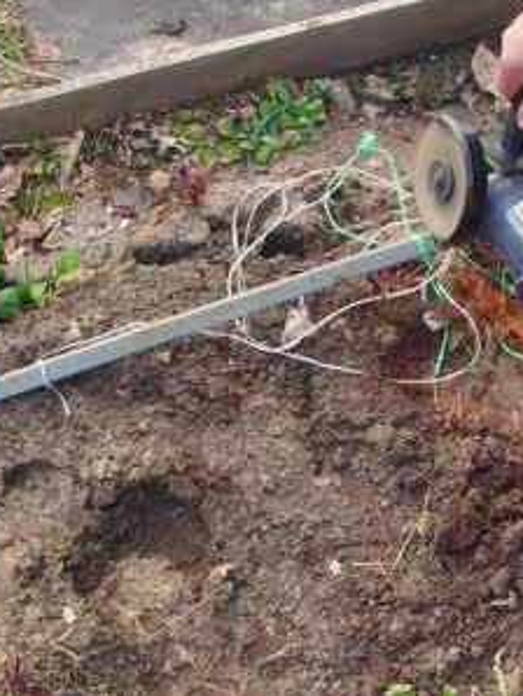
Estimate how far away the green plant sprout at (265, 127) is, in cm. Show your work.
Endpoints: (222, 152), (326, 87)
Physical size ≈ 31.4 cm
Size in the image = √((326 - 222)² + (152 - 87)²) = 123 px
Focal length ≈ 1100 px
Distance = focal length · physical size / size in the image = 1100 · 31.4 / 123 = 280.8 cm
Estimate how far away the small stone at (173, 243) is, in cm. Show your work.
Endpoints: (128, 254), (210, 227)
Physical size ≈ 19.7 cm
Size in the image = √((210 - 128)² + (254 - 227)²) = 86 px
Distance = focal length · physical size / size in the image = 1100 · 19.7 / 86 = 252.0 cm
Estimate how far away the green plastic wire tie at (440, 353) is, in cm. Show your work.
Endpoints: (448, 323), (437, 377)
Physical size ≈ 11.6 cm
Size in the image = √((448 - 437)² + (377 - 323)²) = 55 px
Distance = focal length · physical size / size in the image = 1100 · 11.6 / 55 = 232.0 cm
